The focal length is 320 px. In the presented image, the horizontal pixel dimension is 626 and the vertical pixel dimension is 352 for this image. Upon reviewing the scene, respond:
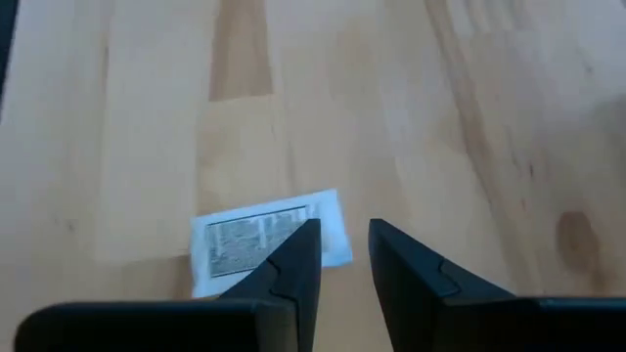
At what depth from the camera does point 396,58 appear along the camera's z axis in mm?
155

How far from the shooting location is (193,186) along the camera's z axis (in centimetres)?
13.8

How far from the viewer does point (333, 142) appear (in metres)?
0.143

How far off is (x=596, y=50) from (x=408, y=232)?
13.2 centimetres

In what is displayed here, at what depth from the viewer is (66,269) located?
0.130 metres

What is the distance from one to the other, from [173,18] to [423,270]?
173 millimetres

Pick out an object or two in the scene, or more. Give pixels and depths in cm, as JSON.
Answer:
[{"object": "square white-grey sachet", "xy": [248, 240], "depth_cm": 13.1}]

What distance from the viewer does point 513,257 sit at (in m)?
0.127

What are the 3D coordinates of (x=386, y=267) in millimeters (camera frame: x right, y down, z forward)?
(18, 24, 85)

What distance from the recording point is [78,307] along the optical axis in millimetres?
35

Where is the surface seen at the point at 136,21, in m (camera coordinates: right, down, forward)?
(-0.096, -0.082, 0.165)

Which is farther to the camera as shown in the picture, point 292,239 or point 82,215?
point 82,215

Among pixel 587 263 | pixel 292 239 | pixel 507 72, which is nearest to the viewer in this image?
pixel 292 239

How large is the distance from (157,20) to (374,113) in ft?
0.406

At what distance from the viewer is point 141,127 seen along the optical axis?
14.7cm

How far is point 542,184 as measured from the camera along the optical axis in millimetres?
135

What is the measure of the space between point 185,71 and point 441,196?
0.134 meters

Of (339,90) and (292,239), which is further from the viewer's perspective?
(339,90)
